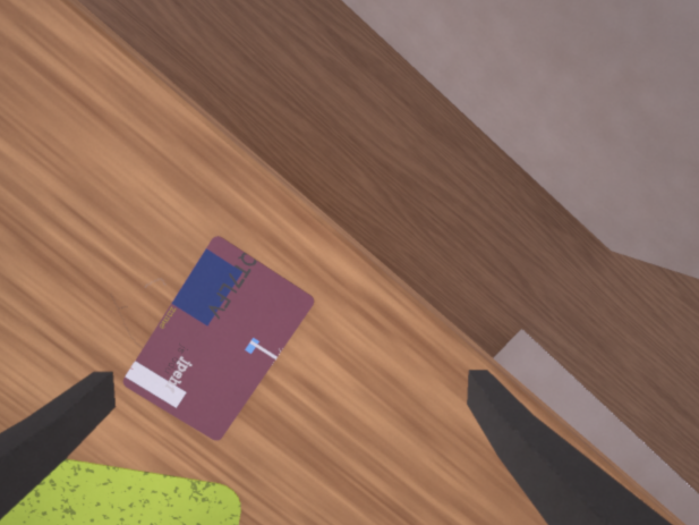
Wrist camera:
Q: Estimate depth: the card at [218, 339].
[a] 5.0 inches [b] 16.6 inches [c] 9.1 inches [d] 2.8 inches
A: [c]
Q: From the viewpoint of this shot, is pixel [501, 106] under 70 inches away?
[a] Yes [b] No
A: [a]
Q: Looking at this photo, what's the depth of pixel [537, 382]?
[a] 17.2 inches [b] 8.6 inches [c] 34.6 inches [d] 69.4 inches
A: [c]
